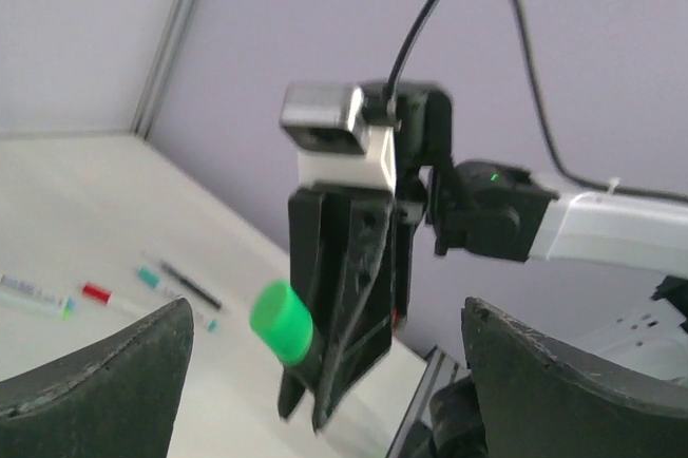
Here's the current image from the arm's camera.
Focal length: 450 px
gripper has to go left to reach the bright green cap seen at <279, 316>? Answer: yes
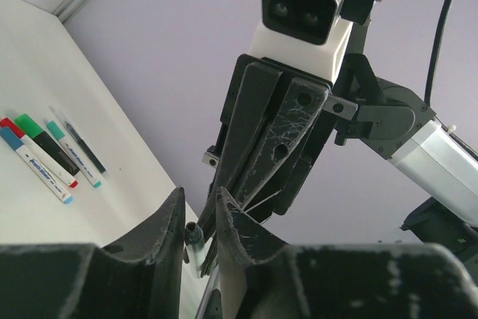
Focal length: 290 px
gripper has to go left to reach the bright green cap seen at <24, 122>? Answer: yes
